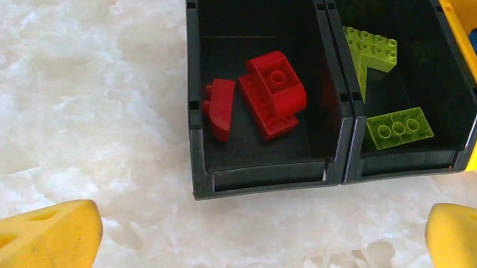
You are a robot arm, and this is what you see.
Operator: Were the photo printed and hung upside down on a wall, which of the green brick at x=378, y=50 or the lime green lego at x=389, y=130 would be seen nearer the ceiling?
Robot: The lime green lego.
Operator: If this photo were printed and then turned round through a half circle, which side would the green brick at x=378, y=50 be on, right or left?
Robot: Left.
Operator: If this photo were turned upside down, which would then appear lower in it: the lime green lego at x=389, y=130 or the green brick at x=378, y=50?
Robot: The green brick.
